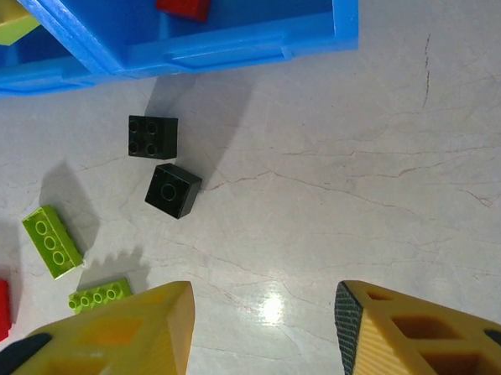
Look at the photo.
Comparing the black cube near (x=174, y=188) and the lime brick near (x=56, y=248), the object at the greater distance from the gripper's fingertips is the lime brick.
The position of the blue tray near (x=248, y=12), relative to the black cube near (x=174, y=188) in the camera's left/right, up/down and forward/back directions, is 5.6 cm to the right, 12.5 cm up and 1.5 cm back.
